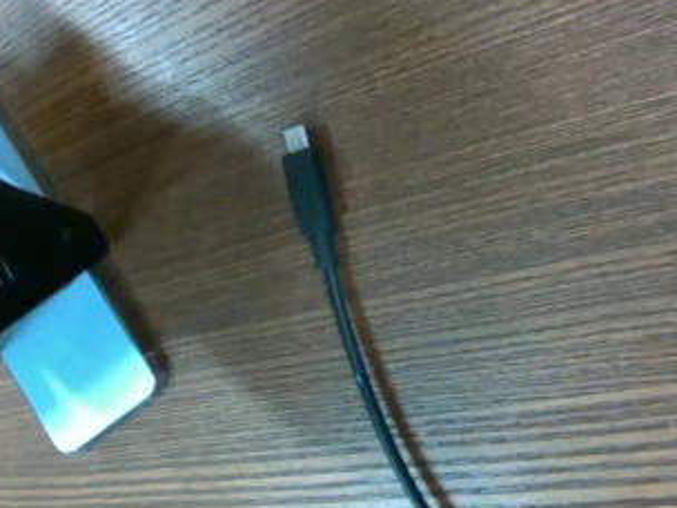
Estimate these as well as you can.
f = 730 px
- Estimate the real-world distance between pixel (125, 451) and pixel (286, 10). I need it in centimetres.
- roughly 17.1 centimetres
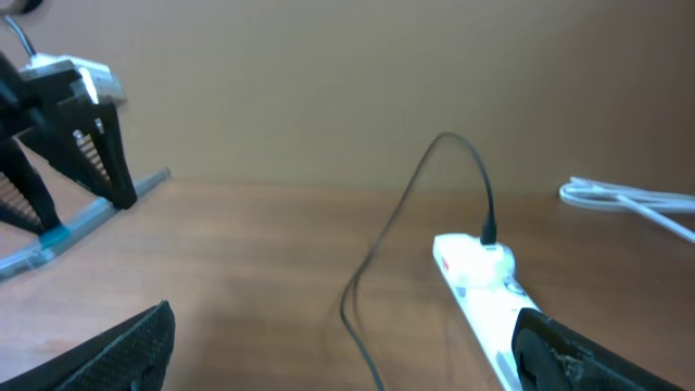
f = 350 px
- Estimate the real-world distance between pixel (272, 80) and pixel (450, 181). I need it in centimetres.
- roughly 35.5 centimetres
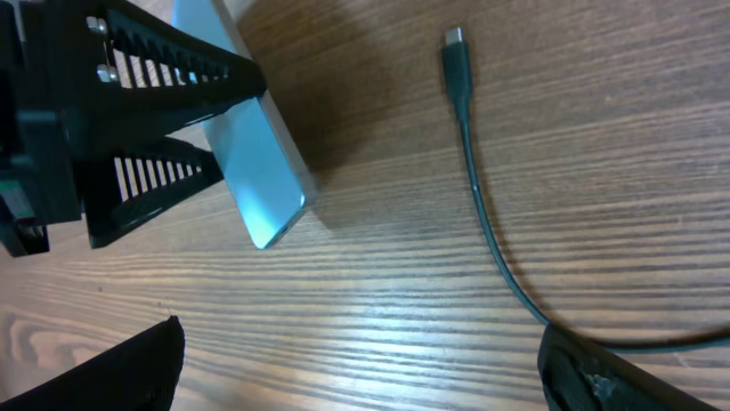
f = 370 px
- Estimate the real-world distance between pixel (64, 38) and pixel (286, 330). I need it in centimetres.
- roughly 21.6 centimetres
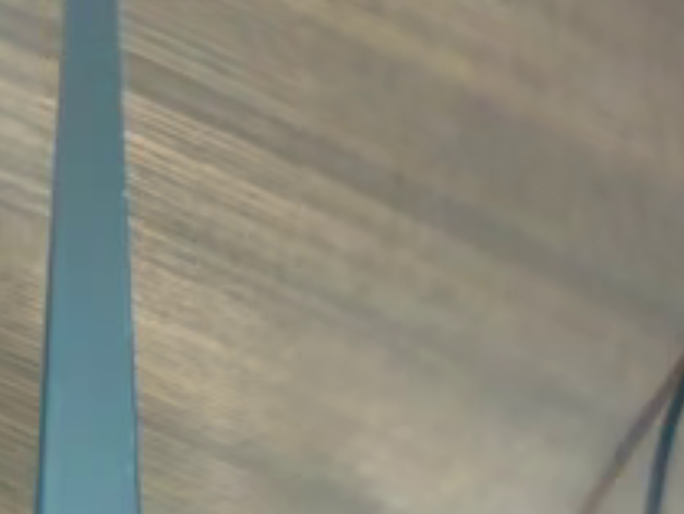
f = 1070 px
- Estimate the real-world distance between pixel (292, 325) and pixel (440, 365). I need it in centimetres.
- roughly 5.2 centimetres
